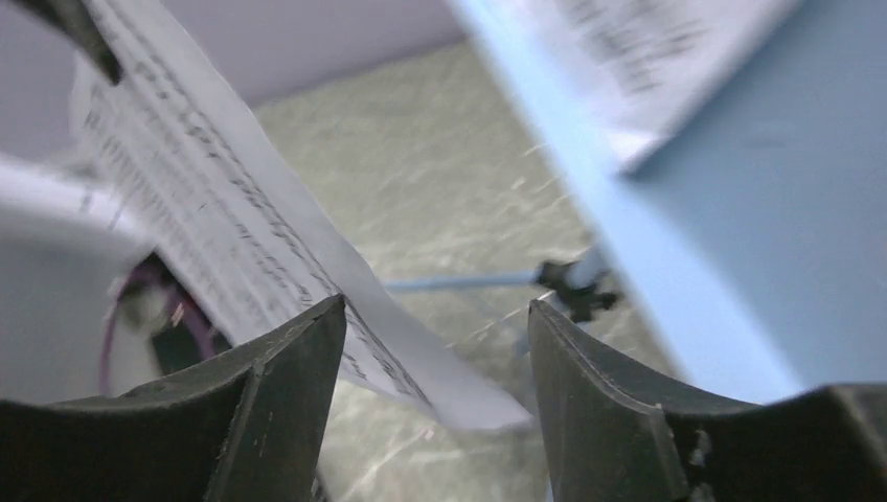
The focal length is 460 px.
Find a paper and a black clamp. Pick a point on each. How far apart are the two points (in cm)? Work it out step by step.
Paper: pixel (142, 119), depth: about 15.5 cm
Black clamp: pixel (583, 300), depth: about 37.5 cm
Difference in the image plane: about 23.2 cm
Depth difference = 37.5 - 15.5 = 22.0 cm
Distance = sqrt(difference in the image plane^2 + depth difference^2) = sqrt(23.2^2 + 22.0^2) = 32.0 cm
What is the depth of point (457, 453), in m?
0.550
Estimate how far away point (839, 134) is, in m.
0.117
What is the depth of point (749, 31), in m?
0.127
